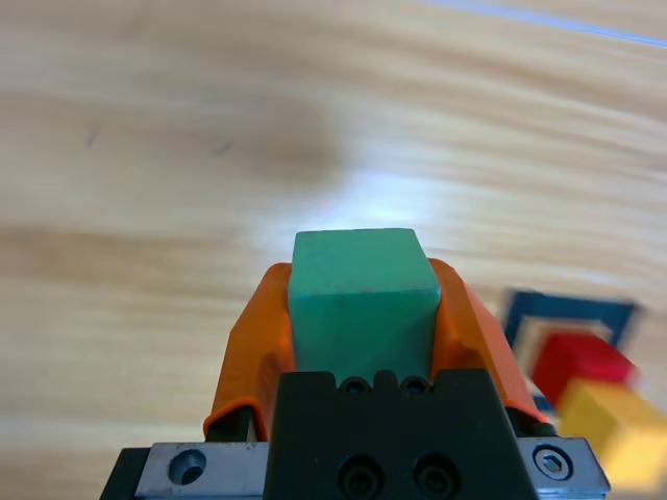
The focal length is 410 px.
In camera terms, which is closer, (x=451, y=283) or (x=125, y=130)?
(x=451, y=283)

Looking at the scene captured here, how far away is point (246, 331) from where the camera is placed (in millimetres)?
107

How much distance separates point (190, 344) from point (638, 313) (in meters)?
0.307

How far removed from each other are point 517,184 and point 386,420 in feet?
0.689

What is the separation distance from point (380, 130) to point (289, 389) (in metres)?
0.175

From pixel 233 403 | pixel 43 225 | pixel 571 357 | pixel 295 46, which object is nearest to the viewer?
pixel 233 403

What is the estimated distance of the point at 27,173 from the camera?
0.698ft

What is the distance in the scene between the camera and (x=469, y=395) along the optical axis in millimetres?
75

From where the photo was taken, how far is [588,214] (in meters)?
0.253

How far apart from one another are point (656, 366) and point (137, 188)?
0.379m

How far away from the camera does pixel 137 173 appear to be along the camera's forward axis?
0.219m

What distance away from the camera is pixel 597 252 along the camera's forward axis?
264 mm

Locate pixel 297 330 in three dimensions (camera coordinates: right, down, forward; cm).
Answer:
(-1.0, 2.2, 11.6)

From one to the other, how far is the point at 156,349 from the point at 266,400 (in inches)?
7.67

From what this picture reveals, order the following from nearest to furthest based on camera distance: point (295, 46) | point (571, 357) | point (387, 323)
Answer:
point (387, 323) → point (295, 46) → point (571, 357)

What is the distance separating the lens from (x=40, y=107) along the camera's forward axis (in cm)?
20.2

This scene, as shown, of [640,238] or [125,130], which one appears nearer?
[125,130]

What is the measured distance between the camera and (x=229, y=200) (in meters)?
0.229

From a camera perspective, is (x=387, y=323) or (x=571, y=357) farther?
(x=571, y=357)

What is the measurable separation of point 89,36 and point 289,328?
181mm

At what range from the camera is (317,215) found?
237 mm

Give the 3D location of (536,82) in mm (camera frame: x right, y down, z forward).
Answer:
(111, -93, 221)

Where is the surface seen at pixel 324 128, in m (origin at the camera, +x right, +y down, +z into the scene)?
(-0.004, -0.067, 0.220)
